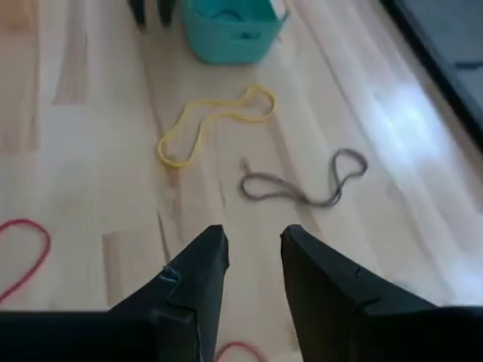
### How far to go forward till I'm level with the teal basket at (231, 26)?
25 centimetres

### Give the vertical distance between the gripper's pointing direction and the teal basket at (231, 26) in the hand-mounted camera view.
8 centimetres up

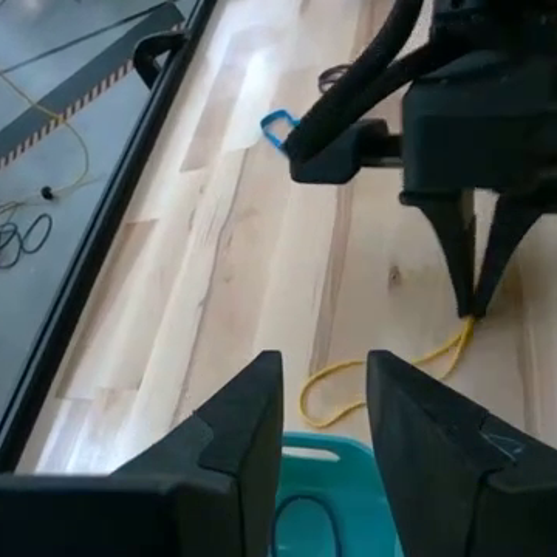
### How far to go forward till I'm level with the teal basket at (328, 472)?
10 centimetres

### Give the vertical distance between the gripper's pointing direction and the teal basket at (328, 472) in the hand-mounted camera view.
11 centimetres down

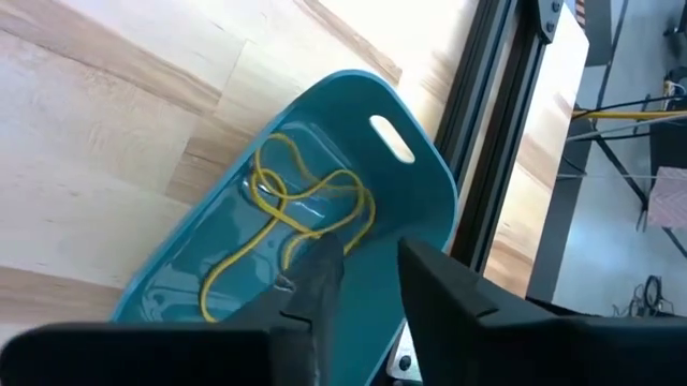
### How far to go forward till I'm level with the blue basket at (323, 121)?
9 centimetres

